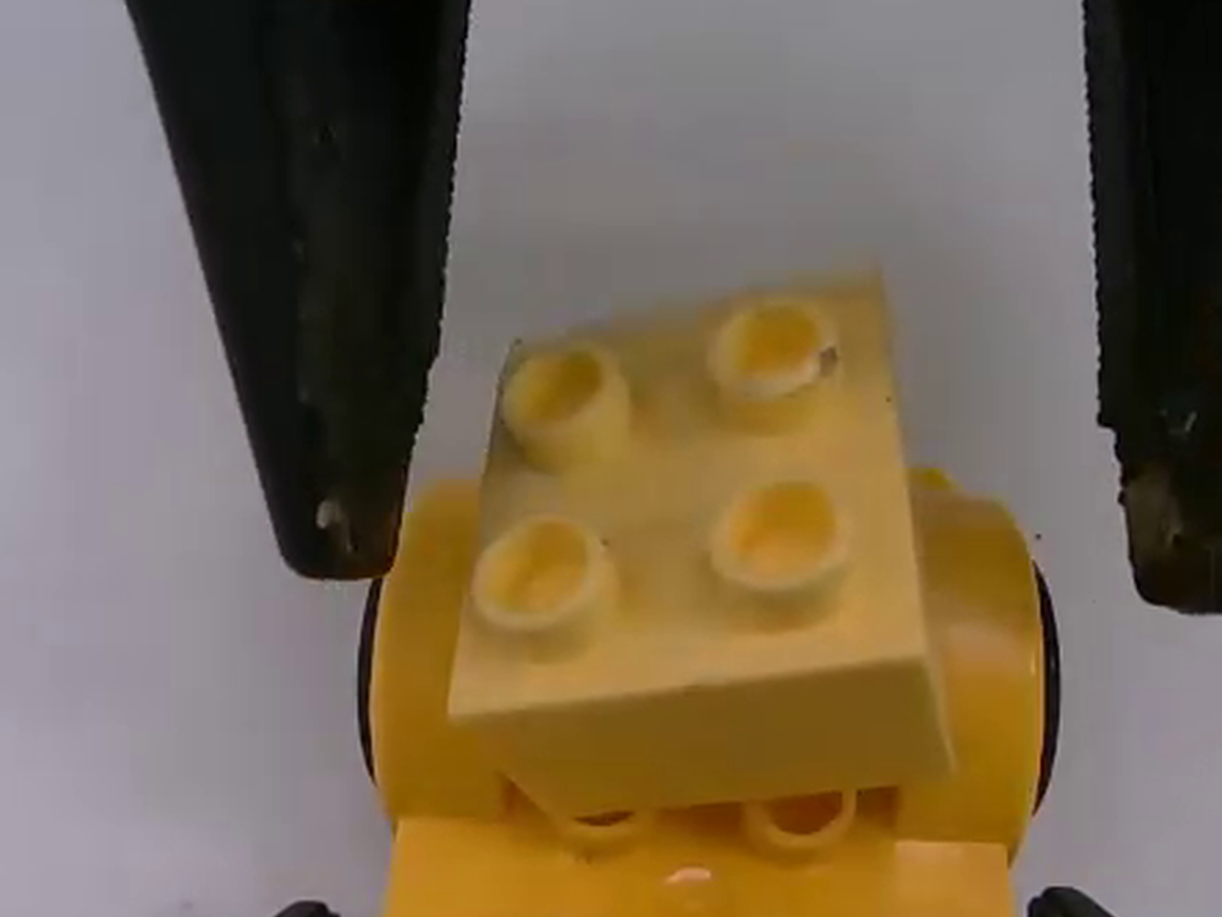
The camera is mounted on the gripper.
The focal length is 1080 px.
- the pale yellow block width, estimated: 3.1 centimeters
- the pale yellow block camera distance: 7.8 centimeters
